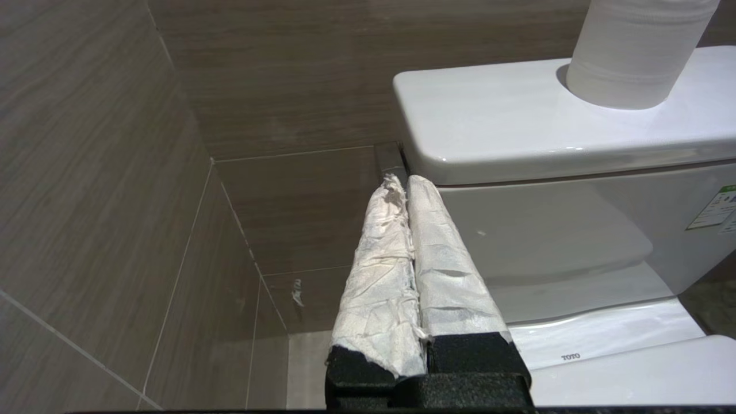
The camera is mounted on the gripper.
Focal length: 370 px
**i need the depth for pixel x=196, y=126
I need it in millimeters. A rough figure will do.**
540 mm.

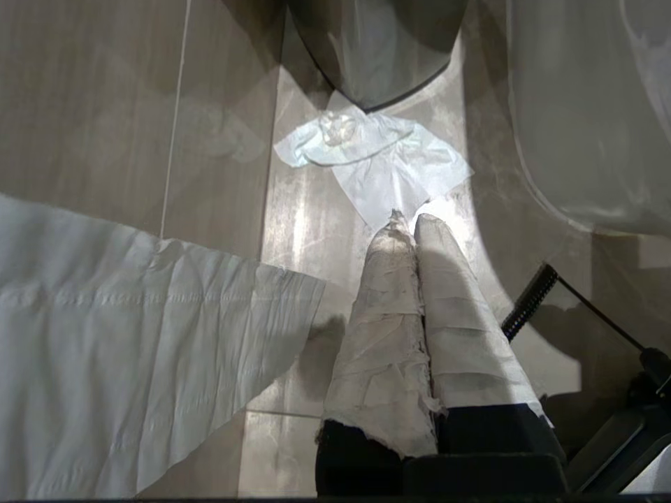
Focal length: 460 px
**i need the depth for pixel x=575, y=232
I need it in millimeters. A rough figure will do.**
583 mm.

